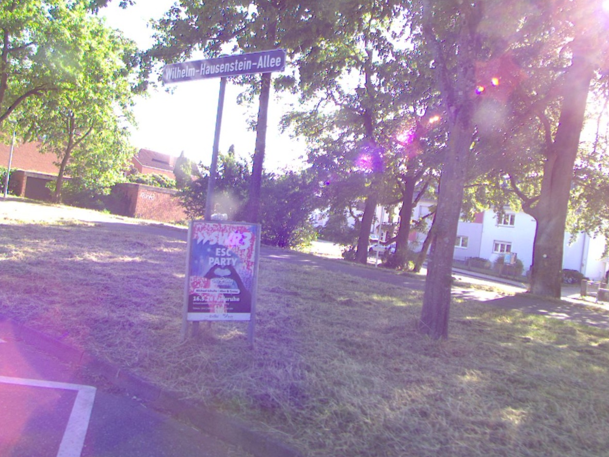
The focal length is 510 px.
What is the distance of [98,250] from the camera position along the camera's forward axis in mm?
10582

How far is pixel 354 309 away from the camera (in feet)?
25.4

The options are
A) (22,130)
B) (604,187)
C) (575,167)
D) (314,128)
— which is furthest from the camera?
(22,130)

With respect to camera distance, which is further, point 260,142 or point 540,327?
point 260,142

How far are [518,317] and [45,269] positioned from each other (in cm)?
873

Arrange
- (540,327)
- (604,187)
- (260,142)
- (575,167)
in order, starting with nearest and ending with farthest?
(540,327) → (260,142) → (575,167) → (604,187)

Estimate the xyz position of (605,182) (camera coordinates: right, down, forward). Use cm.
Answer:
(1103, -166, 1921)

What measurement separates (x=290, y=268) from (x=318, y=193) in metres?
17.3

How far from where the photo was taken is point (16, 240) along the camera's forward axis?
34.7 ft

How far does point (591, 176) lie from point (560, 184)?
1901 mm

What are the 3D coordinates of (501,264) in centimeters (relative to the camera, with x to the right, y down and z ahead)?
(1634, 286, 4336)

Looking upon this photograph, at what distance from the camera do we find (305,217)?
27.5m

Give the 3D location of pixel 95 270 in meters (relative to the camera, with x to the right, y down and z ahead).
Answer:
(-3.36, 0.65, 8.07)

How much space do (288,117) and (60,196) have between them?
15635 mm

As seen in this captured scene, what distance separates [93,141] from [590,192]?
89.7 feet

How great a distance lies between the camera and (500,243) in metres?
51.0

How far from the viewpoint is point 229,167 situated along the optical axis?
25.5 metres

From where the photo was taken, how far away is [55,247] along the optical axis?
1032 centimetres

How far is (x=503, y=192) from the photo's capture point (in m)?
23.4

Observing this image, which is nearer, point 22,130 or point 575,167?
point 575,167

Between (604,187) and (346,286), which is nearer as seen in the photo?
(346,286)

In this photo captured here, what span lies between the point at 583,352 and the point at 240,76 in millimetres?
6271

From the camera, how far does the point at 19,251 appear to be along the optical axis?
8.93 metres
